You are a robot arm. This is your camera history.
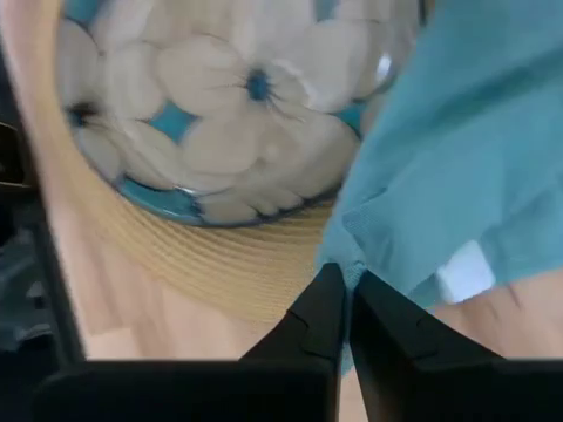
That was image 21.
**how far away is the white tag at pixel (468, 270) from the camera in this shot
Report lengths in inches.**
7.6 inches.

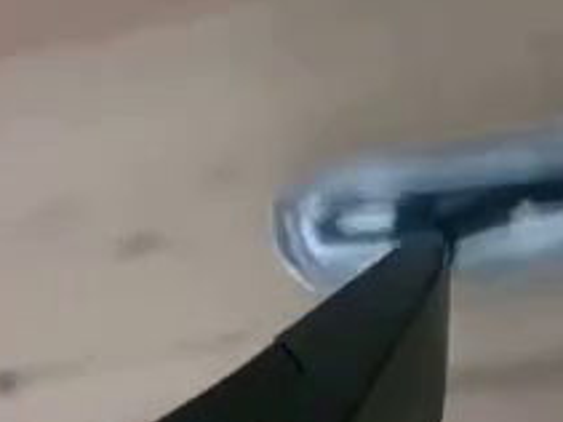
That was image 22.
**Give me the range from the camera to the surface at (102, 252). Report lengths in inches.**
5.4 inches.

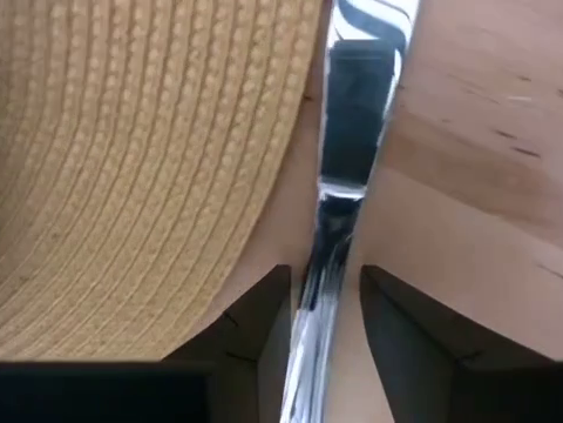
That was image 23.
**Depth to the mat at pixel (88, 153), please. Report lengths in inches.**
4.2 inches.

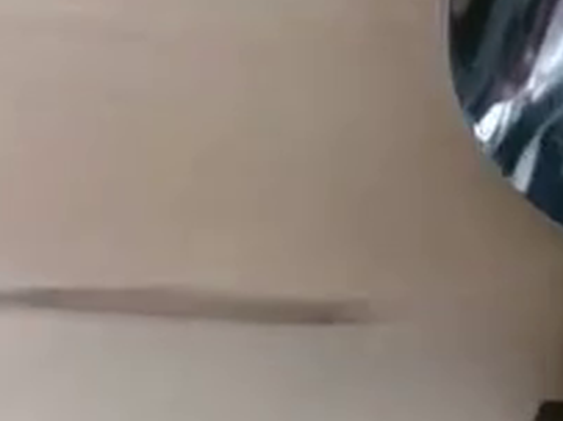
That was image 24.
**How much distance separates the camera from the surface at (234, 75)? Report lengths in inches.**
3.5 inches.

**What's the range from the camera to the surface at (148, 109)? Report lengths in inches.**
3.6 inches.

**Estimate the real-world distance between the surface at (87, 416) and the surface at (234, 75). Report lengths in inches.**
1.7 inches.

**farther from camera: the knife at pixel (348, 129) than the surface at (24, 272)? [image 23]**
No.

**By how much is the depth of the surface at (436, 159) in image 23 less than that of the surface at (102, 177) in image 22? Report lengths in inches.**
1.3 inches.

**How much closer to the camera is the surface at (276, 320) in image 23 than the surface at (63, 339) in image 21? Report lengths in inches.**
7.2 inches.

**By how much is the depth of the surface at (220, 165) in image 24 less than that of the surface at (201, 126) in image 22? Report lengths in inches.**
1.2 inches.

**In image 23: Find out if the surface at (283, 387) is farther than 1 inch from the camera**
Yes.

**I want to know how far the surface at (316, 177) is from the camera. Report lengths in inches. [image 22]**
4.7 inches.

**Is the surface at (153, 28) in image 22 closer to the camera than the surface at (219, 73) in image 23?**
No.

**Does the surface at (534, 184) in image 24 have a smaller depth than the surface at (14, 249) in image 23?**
Yes.

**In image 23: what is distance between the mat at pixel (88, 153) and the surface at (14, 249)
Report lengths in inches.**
1.6 inches.

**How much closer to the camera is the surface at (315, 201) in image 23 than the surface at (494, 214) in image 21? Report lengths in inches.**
3.1 inches.

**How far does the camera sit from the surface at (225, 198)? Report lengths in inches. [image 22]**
5.0 inches.

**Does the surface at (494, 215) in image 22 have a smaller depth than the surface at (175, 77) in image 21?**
Yes.

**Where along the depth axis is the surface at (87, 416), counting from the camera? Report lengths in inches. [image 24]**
4.2 inches.

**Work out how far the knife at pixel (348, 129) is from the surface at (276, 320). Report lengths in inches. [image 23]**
2.1 inches.

